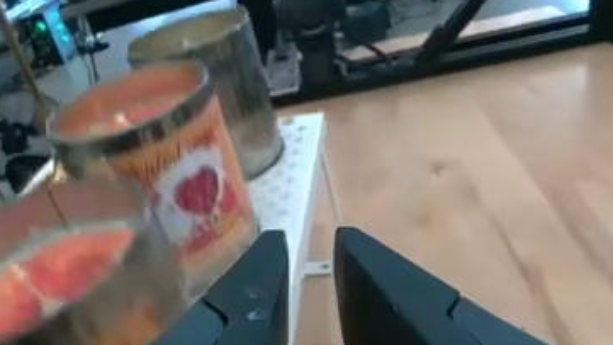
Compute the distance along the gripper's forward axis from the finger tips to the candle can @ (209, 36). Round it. about 23 cm
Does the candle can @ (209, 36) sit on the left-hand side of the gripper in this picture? yes
